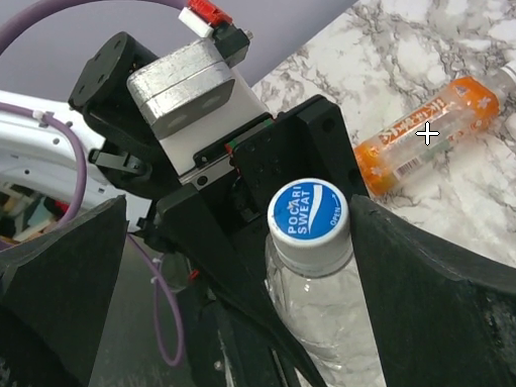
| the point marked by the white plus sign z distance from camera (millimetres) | 451 |
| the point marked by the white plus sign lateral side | right |
